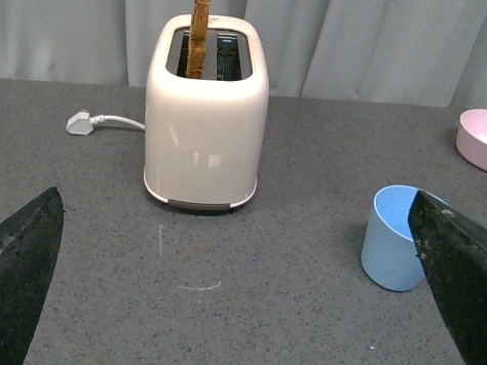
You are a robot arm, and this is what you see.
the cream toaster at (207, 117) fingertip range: 30 centimetres.
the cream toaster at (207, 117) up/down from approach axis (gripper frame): Down 12 centimetres.
